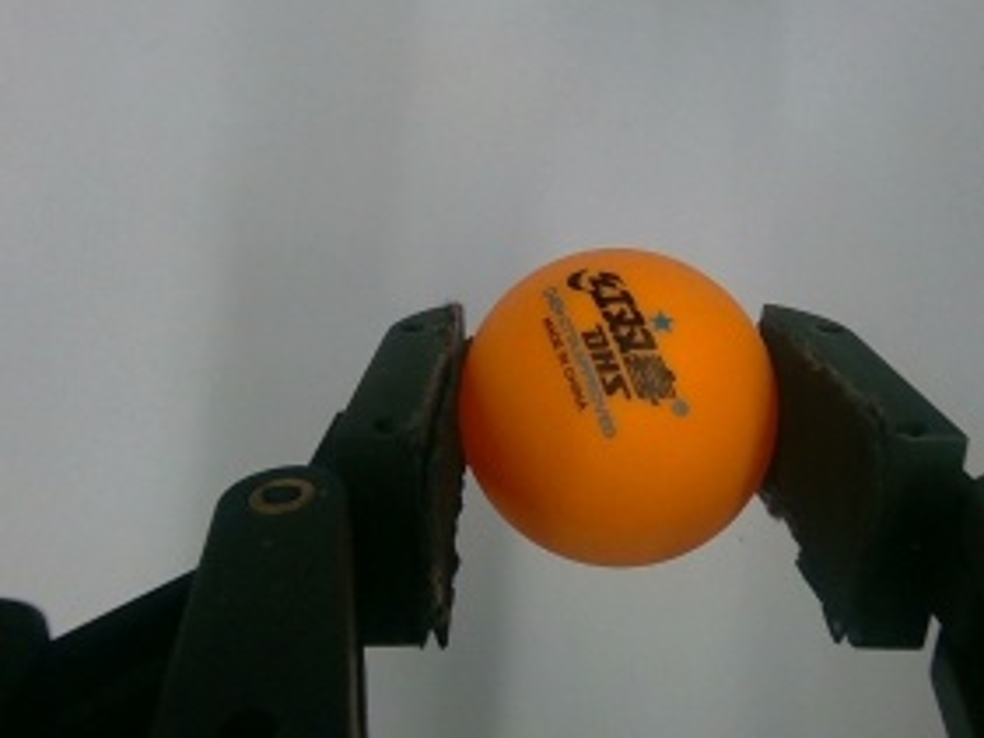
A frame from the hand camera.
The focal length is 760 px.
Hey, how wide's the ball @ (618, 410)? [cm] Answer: 3 cm.
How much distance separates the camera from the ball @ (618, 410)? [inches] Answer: 3 in.
